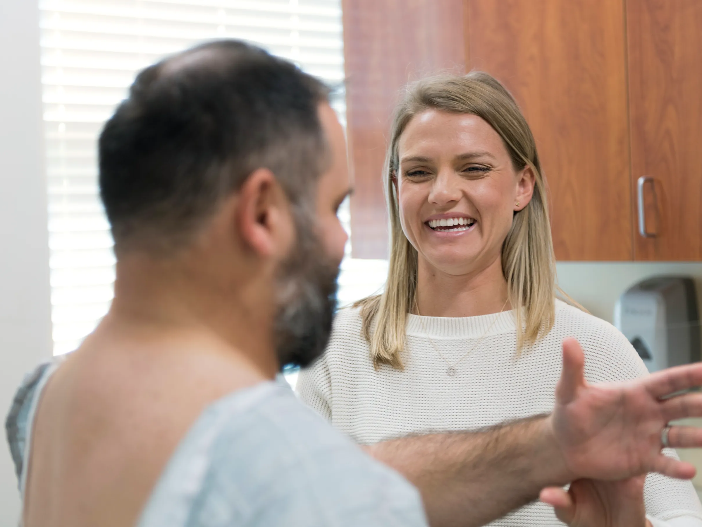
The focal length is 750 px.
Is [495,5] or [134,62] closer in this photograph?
[495,5]

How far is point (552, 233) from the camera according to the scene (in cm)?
207

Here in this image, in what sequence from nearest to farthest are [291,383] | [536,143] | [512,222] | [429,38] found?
[512,222]
[536,143]
[429,38]
[291,383]

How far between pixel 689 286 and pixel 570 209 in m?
0.52

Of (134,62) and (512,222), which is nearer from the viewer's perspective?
(512,222)

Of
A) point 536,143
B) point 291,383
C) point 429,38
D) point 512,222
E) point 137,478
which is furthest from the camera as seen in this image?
point 291,383

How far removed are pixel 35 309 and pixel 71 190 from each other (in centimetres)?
42

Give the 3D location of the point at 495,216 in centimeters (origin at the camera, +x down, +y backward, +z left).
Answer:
(-9, -141, -27)

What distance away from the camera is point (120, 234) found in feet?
1.90

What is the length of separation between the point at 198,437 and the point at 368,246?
7.19 ft

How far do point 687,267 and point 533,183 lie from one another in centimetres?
103

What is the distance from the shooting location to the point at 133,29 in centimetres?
259

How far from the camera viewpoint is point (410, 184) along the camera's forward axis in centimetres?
146

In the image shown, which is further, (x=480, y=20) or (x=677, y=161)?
(x=480, y=20)

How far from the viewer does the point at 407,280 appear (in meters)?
1.57

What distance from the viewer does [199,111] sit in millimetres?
545

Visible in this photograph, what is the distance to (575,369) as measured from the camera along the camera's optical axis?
2.57ft

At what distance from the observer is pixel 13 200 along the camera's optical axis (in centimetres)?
222

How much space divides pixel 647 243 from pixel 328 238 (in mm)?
1461

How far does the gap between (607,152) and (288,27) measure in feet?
4.64

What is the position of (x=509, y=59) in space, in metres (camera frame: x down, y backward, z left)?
(-0.58, -2.14, -0.45)

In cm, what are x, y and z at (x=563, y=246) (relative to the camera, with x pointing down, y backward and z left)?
(-5, -206, -58)

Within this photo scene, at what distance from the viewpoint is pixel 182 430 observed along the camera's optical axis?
48cm
